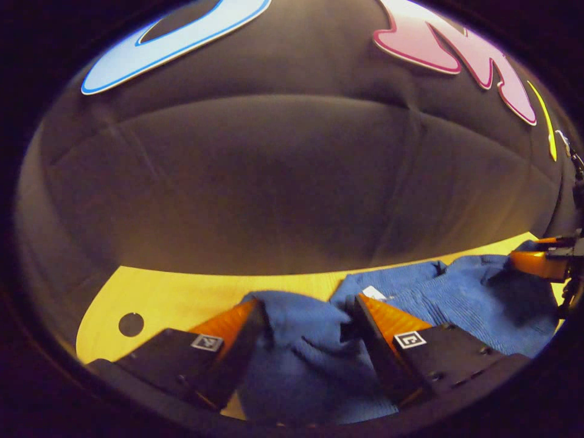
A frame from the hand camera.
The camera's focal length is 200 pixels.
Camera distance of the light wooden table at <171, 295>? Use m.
0.238 meters or so.

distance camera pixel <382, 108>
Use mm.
The camera is 136 millimeters from pixel <382, 108>.

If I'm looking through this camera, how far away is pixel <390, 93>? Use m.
I'd say 0.125 meters.

